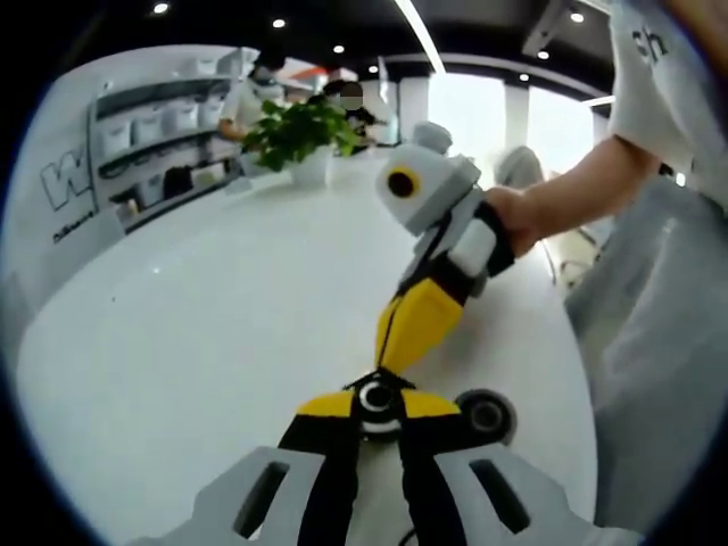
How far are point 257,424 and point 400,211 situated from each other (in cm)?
19.3

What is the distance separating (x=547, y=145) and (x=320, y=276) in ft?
17.817

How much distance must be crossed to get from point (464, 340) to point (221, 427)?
0.620 ft

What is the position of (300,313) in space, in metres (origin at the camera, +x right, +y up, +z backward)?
(-0.064, -0.031, -0.211)

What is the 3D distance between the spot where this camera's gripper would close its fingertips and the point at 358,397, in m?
0.011

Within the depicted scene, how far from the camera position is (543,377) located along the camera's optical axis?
137 mm

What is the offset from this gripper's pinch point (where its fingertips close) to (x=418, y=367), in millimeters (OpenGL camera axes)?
(29, -4, -43)

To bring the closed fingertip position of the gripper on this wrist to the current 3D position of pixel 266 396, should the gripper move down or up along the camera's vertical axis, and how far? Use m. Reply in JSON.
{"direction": "down", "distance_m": 0.020}

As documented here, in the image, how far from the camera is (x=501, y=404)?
10.8 centimetres

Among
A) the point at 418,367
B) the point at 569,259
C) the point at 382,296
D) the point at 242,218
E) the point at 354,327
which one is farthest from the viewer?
the point at 569,259

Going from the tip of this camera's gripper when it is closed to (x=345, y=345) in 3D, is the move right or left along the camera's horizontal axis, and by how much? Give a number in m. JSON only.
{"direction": "left", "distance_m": 0.023}

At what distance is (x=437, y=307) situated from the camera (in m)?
0.120

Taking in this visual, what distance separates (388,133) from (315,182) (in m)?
1.536

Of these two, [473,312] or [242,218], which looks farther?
[242,218]

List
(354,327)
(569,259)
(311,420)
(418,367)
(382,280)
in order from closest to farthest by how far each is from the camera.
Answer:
(311,420)
(418,367)
(354,327)
(382,280)
(569,259)

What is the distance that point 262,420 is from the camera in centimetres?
12.2

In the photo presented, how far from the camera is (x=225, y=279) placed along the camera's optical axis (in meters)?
0.262

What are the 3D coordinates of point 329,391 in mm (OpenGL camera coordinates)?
(-27, -73, -143)

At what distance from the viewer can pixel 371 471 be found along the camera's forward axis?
0.098 meters

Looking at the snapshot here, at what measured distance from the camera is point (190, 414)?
11.4 centimetres

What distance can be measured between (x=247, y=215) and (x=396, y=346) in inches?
19.98

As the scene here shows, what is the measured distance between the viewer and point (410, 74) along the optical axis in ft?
12.347

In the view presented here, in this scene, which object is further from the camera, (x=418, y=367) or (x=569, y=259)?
(x=569, y=259)

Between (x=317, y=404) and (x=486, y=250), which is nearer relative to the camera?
(x=317, y=404)

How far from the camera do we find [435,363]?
0.161 meters

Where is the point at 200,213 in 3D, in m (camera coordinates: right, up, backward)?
(-0.519, 0.199, -0.583)

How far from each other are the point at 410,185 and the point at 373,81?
5.417 metres
